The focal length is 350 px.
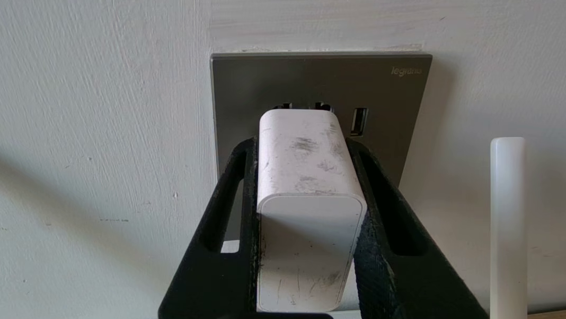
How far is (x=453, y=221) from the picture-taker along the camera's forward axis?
190 millimetres

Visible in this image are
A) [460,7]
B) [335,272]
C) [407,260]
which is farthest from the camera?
[460,7]

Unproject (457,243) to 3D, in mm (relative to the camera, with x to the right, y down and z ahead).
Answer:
(101, 49, 200)

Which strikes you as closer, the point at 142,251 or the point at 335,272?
the point at 335,272

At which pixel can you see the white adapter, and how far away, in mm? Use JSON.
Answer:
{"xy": [309, 181], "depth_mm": 95}

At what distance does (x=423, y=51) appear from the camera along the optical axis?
13.9cm

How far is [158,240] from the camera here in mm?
170

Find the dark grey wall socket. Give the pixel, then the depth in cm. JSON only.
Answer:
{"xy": [324, 83], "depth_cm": 13.3}

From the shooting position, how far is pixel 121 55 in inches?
4.90

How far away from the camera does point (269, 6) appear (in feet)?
0.405

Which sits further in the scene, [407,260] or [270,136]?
[270,136]

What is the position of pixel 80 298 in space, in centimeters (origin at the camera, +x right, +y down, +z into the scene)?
(-11.2, 7.7, 18.3)

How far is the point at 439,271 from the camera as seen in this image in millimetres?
76

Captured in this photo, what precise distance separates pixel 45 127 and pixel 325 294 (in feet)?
0.414

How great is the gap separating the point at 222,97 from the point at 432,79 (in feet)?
0.289

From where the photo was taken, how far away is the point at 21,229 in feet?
0.512

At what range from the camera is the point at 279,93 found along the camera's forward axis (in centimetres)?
13.2

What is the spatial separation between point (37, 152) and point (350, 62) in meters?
0.133

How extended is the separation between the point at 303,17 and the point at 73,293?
0.601ft
